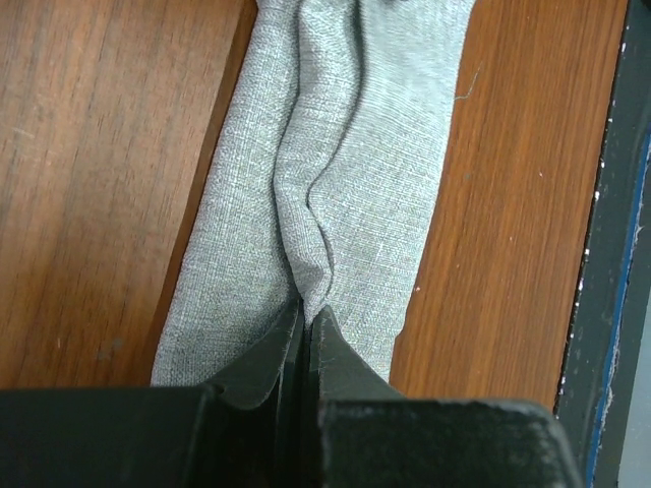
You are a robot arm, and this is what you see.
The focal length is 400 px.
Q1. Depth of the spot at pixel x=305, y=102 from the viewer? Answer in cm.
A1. Approx. 14.1 centimeters

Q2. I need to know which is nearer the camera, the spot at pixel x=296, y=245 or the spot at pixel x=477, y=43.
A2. The spot at pixel x=296, y=245

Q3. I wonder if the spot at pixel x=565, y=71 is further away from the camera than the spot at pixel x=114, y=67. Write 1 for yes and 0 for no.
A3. 1

